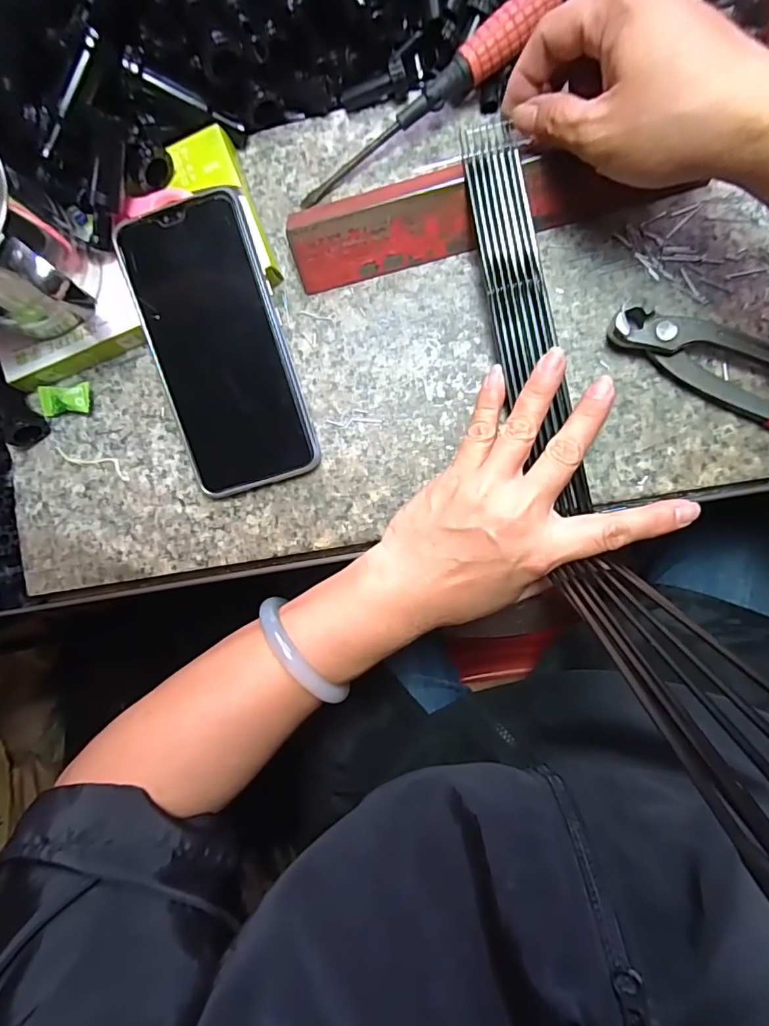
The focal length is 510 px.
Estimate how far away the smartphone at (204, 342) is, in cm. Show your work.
Edges: (170, 205), (266, 485)
True size across the line of sight ≈ 16.9 cm
Size in the image = √((266 - 170)² + (485 - 205)²) = 296 px
Depth = focal length × true size / size in the image = 510 × 16.9 / 296 = 29.1 cm
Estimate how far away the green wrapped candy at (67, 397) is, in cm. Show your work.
Edges: (38, 402), (92, 398)
True size across the line of sight ≈ 3.4 cm
Size in the image = √((92 - 38)² + (402 - 398)²) = 54 px
Depth = focal length × true size / size in the image = 510 × 3.4 / 54 = 32.1 cm
